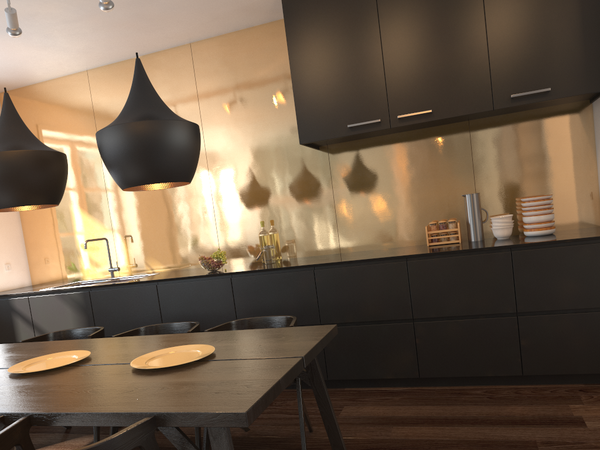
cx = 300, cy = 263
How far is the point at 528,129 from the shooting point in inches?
144

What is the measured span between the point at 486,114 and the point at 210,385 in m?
2.83

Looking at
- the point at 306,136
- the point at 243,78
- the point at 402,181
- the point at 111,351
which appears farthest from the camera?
the point at 243,78

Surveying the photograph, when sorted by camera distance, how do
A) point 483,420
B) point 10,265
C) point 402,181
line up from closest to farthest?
point 483,420
point 402,181
point 10,265

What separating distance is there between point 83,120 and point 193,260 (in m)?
1.67

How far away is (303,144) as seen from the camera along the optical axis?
3716mm

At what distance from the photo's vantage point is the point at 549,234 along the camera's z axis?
3.47 metres

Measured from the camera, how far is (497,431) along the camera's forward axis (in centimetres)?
266

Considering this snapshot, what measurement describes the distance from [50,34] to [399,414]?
364 cm

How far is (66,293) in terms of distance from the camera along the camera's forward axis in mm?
4239

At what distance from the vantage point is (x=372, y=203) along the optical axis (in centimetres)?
406

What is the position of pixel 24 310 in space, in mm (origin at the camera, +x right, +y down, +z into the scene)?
(-2325, 390, 4370)

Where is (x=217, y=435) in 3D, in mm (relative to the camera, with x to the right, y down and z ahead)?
(-256, 530, 1601)

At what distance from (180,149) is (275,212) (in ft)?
7.66

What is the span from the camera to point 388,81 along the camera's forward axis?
11.3ft

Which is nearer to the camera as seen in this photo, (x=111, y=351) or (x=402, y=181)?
(x=111, y=351)

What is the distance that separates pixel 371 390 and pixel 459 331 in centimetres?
71

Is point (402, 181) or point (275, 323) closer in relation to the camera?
point (275, 323)

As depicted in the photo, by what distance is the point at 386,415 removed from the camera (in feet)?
10.00

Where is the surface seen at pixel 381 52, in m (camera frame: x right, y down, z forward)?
(0.54, -1.41, 3.45)

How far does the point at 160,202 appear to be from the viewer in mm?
4644

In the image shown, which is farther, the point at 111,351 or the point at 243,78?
the point at 243,78

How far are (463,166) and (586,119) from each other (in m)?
0.84
